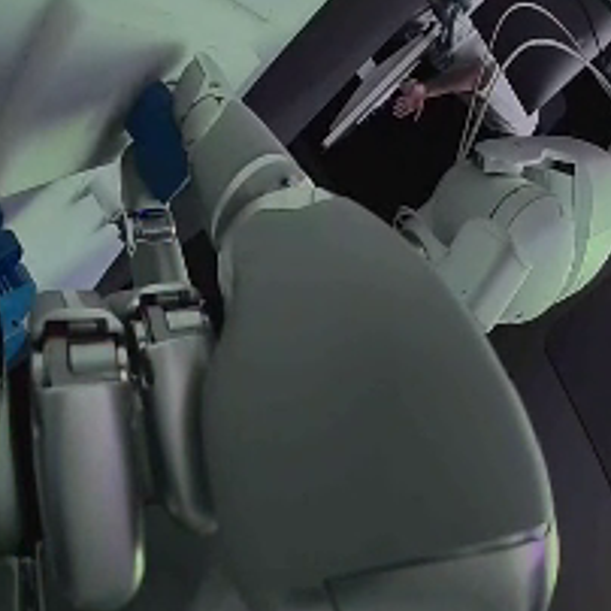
between the spot at pixel (576,482) and the spot at pixel (548,358) which is further from camera -> spot at pixel (548,358)
What is the distance between the camera and the spot at pixel (158,95)? (Unit: m) Number only. -> 0.113
Is the spot at pixel (213,16) out past 0.09 meters from the camera? -> yes
Hey, which is nearer the camera, the spot at pixel (71,92) or the spot at pixel (555,68)? -> spot at pixel (71,92)
